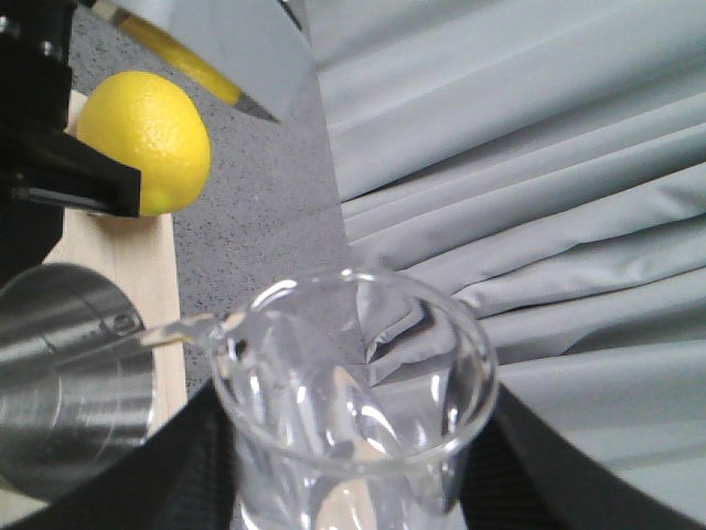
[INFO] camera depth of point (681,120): 52.9cm
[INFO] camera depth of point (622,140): 54.8cm
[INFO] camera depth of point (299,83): 14.3cm
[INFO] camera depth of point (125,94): 27.4cm
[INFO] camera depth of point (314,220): 60.2cm
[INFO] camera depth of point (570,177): 55.8cm
